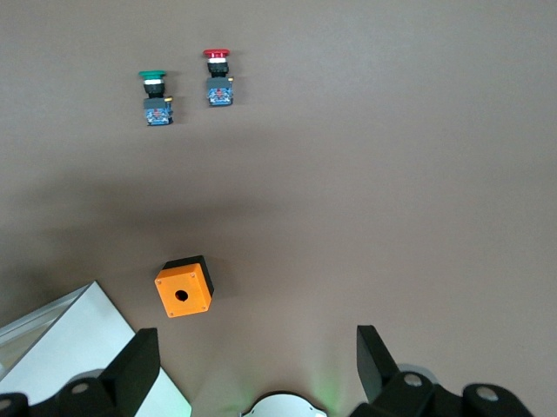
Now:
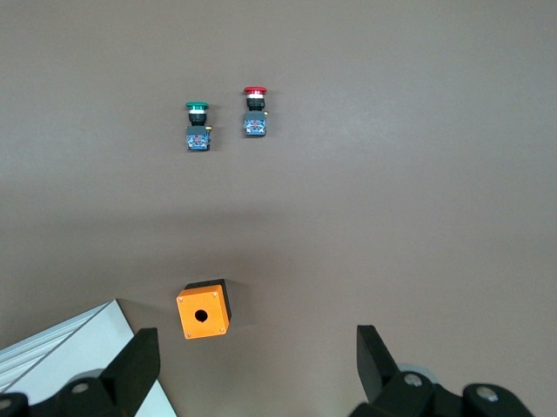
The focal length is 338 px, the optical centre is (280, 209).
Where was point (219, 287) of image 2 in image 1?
[198, 265]
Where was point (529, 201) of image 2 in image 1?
[517, 161]
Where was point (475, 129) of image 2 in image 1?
[464, 85]
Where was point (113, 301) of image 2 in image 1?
[93, 283]
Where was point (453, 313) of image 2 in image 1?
[435, 275]
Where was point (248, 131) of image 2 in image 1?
[212, 101]
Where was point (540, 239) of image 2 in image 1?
[525, 200]
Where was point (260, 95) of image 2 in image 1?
[222, 59]
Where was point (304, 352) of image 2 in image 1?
[288, 319]
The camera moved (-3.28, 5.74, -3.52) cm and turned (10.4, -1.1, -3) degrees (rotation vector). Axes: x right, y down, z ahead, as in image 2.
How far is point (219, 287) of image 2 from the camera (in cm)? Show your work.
In image 1: (198, 265)
Lens distortion: small
Corrected for the turn = (198, 265) rotated by (-10.4, 1.1, 3) degrees = (197, 326)
Shift in y = 326 − 287 = 39 px
Pixels from centre = 326 − 209 = 117 px
Depth = (focal length × move down − pixels from centre × move ahead) ÷ shift = (338 × 5.74 − 117 × (-3.52)) ÷ 39 = (1940.12 − (-411.84)) ÷ 39 = 2351.96 ÷ 39 = 60.3 cm
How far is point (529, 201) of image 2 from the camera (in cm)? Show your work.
In image 1: (517, 161)
Lens distortion: small
Corrected for the turn = (517, 161) rotated by (-10.4, 1.1, 3) degrees = (526, 235)
Shift in y = 235 − 201 = 34 px
Pixels from centre = 235 − 209 = 26 px
Depth = (focal length × move down − pixels from centre × move ahead) ÷ shift = (338 × 5.74 − 26 × (-3.52)) ÷ 34 = (1940.12 − (-91.52)) ÷ 34 = 2031.64 ÷ 34 = 59.8 cm
